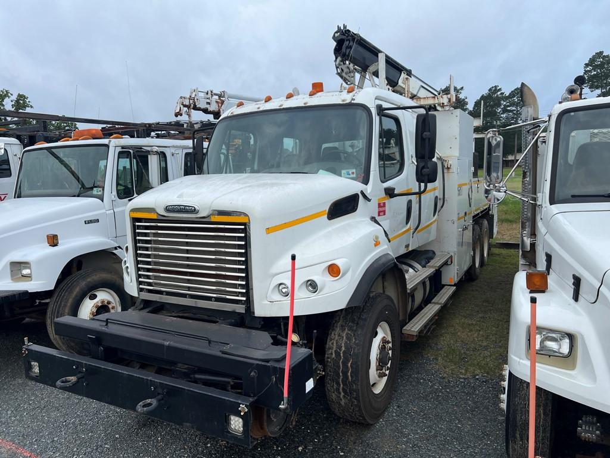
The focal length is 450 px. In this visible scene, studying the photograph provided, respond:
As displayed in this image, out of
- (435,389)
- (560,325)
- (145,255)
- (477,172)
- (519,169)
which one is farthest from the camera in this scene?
(477,172)

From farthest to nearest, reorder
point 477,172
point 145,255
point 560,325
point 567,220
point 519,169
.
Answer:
point 477,172 → point 519,169 → point 145,255 → point 567,220 → point 560,325

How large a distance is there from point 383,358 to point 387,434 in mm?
561

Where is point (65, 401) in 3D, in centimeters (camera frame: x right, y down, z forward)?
(-218, 157, 411)

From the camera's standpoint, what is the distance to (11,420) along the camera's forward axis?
383cm

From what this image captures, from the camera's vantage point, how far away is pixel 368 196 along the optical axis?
12.4ft

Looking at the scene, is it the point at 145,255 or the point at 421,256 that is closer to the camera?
the point at 145,255

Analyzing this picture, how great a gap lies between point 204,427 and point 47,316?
276 cm

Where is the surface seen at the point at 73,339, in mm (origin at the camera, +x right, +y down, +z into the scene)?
(-1667, 792, 3260)

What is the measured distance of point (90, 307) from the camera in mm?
4754

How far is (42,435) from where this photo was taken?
3.58 meters

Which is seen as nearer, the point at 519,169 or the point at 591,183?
the point at 591,183

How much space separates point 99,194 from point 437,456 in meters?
4.56

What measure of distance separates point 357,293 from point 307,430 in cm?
126

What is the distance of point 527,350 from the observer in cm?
239

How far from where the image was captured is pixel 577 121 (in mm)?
3424

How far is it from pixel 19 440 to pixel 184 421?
71.6 inches

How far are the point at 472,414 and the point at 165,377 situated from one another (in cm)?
247

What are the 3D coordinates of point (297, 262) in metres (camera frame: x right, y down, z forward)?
(-0.05, 0.22, 3.04)

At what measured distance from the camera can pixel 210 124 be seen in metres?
8.22

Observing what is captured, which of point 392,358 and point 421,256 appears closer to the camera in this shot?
point 392,358

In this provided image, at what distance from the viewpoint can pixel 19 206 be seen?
17.2 ft

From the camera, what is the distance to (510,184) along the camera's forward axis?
1584 centimetres
